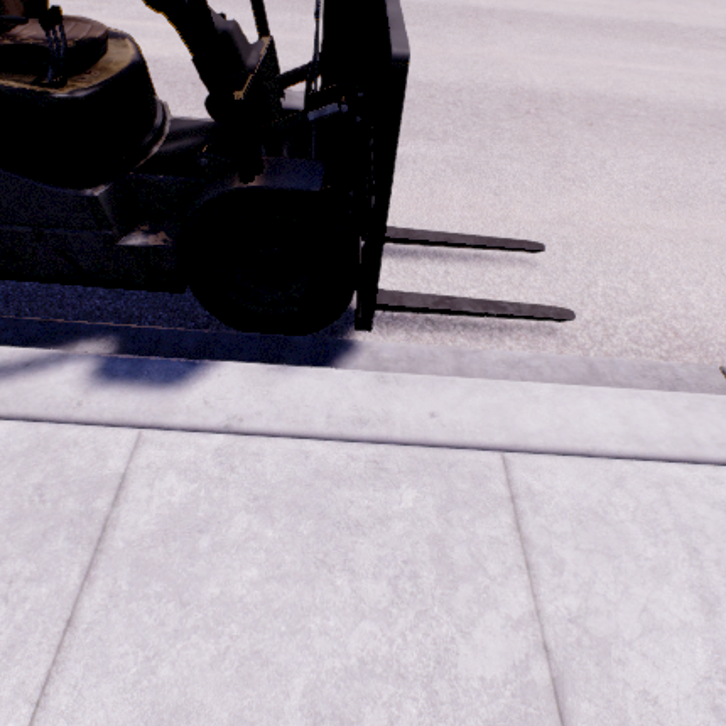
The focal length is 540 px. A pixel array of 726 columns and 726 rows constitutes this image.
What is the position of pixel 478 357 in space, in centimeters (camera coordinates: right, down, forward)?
(54, -4, 254)

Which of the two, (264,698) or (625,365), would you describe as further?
(625,365)

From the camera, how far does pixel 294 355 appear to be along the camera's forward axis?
244 cm

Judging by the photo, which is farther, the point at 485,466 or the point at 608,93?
the point at 608,93

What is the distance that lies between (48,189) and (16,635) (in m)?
1.58

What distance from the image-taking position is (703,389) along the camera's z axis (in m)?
2.53

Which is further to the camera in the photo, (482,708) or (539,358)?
(539,358)

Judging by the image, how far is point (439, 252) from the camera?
3.25 metres

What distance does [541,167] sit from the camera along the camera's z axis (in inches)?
165

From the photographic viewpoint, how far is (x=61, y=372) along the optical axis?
6.45ft

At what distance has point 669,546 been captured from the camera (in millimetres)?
1758

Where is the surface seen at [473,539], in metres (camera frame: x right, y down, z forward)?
(0.33, 0.53, 1.71)

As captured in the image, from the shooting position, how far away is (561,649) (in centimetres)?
152

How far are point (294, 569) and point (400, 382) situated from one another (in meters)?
0.80

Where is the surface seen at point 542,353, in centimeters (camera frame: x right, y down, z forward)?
(85, -5, 260)

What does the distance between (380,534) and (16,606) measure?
100 centimetres

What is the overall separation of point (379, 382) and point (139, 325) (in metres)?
1.28

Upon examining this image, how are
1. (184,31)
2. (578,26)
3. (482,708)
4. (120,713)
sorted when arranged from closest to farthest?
(120,713) → (482,708) → (184,31) → (578,26)

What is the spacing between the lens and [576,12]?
8.35m

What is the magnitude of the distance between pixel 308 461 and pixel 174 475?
1.41 ft

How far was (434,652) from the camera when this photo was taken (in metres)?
1.48

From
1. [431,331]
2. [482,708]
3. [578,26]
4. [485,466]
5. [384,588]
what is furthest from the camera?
[578,26]

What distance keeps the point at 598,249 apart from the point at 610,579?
236cm
